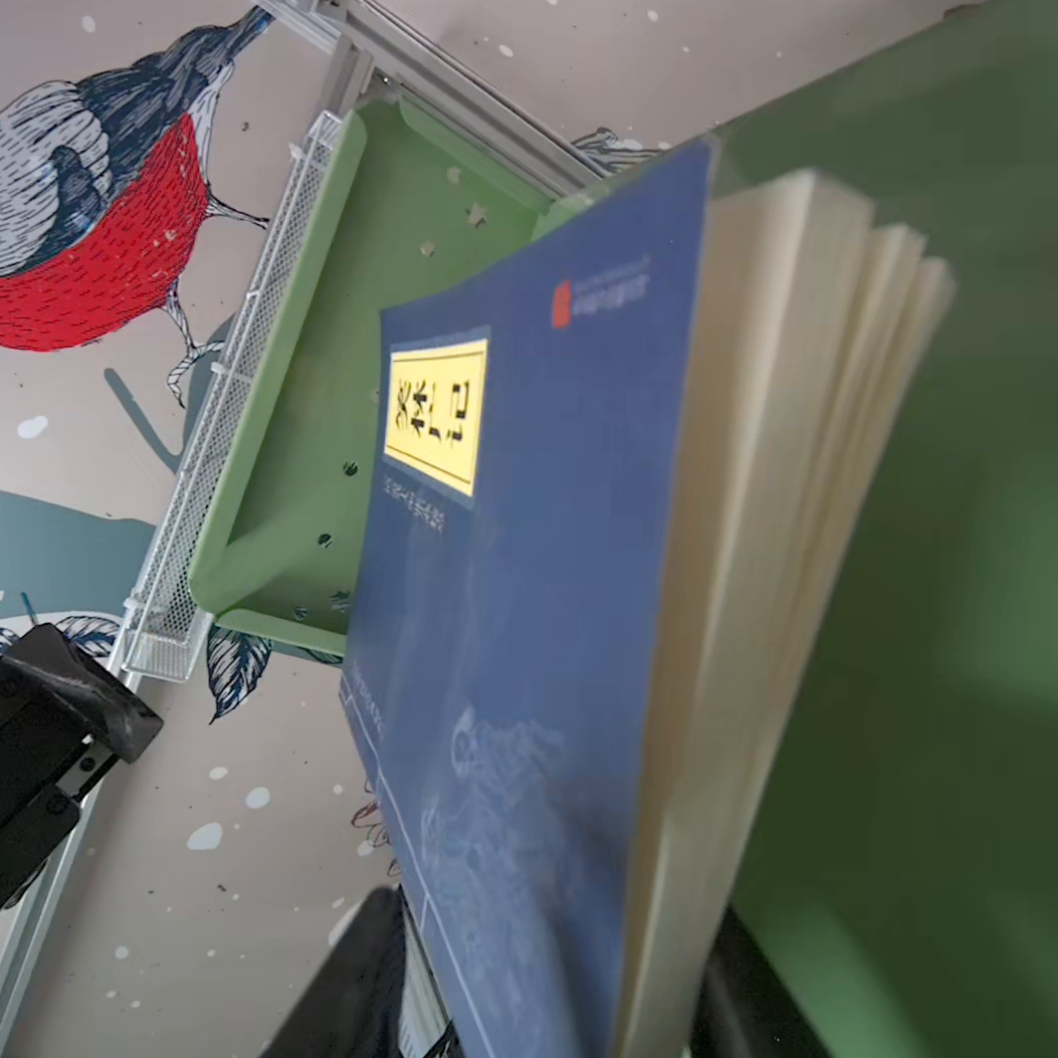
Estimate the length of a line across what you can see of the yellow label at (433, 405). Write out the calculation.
Real size ≈ 3.0 cm
Endpoints: (428, 474), (439, 347)
Apparent size = √((439 − 428)² + (474 − 347)²) = 127 px
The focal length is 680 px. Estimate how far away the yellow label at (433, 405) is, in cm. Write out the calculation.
Depth = focal length × real size / apparent size = 680 × 3.0 / 127 = 16.1 cm
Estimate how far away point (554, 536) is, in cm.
9.9
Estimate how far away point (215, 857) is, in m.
0.72
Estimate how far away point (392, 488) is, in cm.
20.8
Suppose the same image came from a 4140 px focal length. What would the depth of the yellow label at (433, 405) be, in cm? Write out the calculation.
Depth = focal length × real size / apparent size = 4140 × 3.0 / 127 = 97.8 cm
